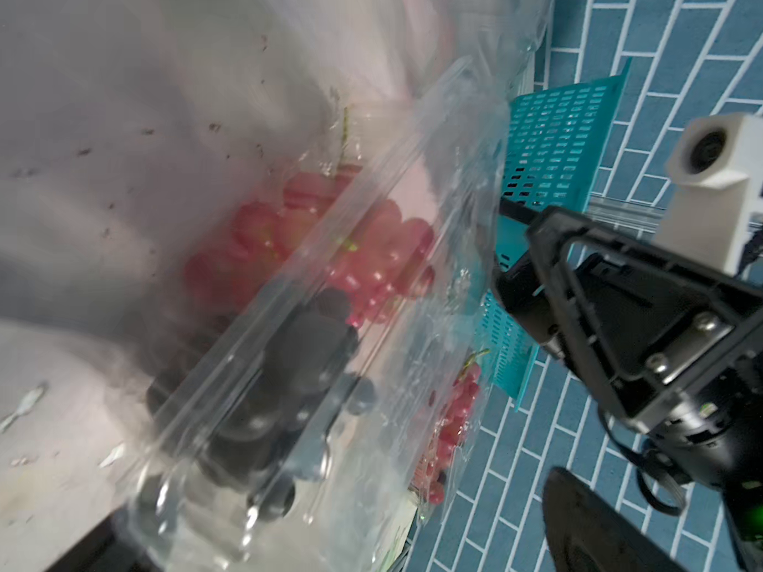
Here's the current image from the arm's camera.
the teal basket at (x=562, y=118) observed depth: 353 millimetres
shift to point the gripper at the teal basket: right 192 millimetres, then up 42 millimetres
